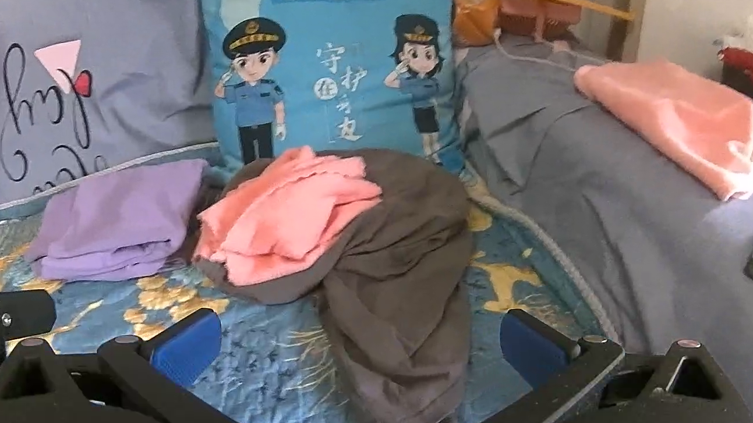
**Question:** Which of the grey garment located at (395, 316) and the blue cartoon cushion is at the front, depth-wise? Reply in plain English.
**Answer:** The grey garment is the nearer one.

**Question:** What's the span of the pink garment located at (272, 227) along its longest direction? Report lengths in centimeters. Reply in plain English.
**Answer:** It's 20.3cm long.

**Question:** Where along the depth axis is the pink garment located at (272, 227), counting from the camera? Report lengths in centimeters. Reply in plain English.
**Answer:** The pink garment located at (272, 227) sits about 44.7cm away.

